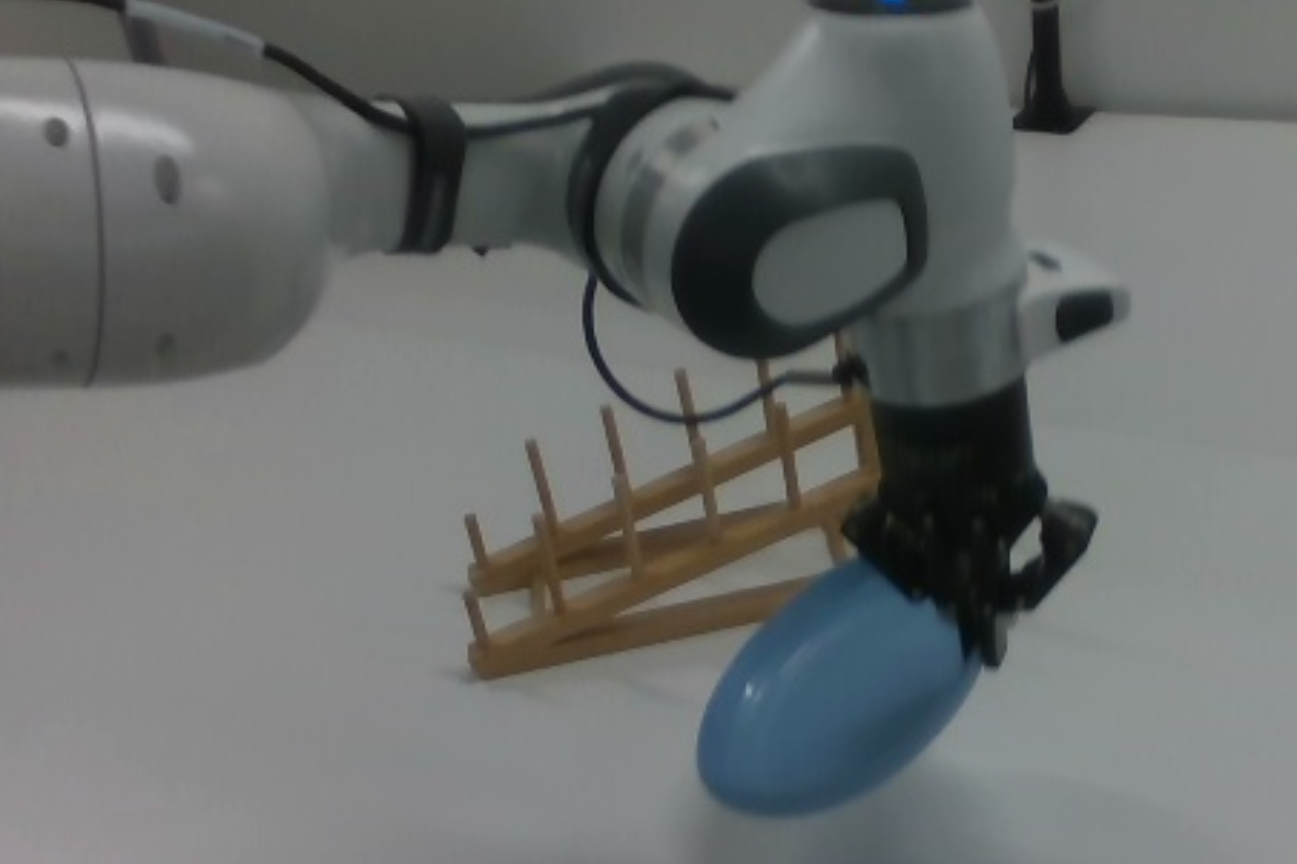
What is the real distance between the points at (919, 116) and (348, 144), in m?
0.224
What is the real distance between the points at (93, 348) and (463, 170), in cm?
20.5
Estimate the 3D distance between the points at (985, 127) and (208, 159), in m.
0.313
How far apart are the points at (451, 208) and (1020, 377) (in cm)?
26.6
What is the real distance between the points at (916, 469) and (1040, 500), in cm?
6.5
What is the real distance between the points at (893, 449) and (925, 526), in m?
0.055
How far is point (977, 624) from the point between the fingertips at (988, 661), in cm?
2.8
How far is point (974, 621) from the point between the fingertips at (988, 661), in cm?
3.4
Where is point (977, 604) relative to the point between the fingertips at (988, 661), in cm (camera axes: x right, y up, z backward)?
-1.0, 3.2, 3.5
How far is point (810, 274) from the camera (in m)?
0.684
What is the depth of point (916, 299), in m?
0.743
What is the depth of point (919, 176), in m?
0.708
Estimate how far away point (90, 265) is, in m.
0.541
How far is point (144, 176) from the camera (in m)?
0.543
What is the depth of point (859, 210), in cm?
68.1
